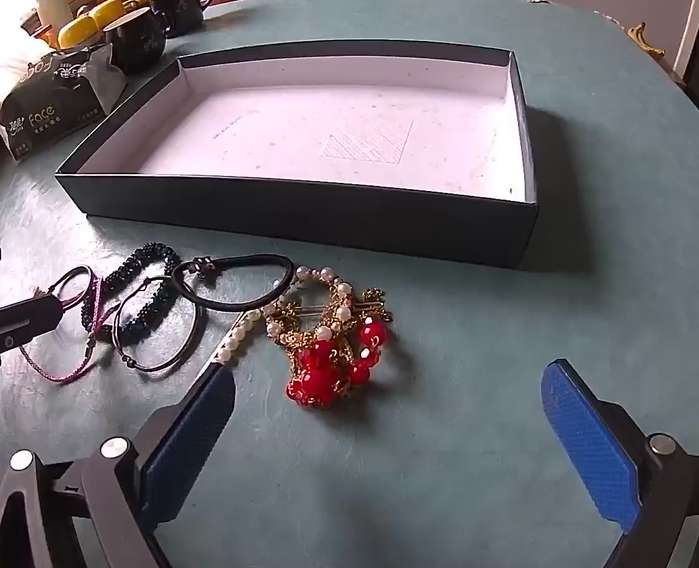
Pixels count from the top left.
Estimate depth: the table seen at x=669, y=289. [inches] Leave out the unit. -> 5.8
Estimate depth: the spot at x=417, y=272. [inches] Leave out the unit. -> 6.8
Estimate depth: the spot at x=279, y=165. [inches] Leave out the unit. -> 8.9
